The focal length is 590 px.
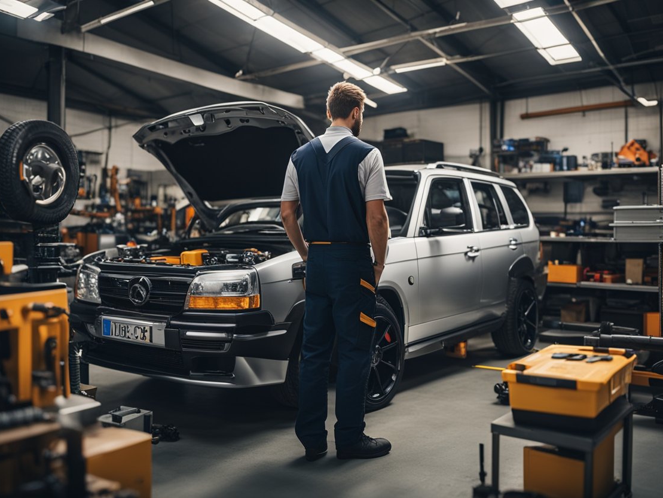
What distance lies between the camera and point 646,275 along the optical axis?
7.09 m

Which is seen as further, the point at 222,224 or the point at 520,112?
the point at 520,112

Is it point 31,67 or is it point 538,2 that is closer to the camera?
point 538,2

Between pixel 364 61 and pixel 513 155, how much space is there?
2.68 metres

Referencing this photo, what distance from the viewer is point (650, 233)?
4.26 metres

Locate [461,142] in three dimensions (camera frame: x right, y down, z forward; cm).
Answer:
(217, -179, 992)

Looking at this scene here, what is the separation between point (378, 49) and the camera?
28.0ft

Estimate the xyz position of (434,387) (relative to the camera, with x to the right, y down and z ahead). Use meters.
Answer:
(0.75, 1.00, 4.29)

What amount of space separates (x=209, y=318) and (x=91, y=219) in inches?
313

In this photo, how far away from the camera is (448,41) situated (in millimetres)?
7913

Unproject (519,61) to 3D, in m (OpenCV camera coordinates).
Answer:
(2.70, -2.69, 8.53)

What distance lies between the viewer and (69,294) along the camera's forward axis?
288 inches

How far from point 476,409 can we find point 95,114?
9.62m

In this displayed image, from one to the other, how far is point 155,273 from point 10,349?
58.6 inches

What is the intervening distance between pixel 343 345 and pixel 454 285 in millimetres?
1728

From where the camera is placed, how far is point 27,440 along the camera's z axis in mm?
1530

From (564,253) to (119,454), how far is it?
712 cm

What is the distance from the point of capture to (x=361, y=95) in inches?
115

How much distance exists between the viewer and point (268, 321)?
3110 mm

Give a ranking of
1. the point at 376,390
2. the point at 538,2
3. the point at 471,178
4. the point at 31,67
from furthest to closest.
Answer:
the point at 31,67, the point at 538,2, the point at 471,178, the point at 376,390

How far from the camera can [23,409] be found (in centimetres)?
163

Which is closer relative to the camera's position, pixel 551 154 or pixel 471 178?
pixel 471 178

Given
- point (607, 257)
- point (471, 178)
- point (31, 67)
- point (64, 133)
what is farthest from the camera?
point (31, 67)
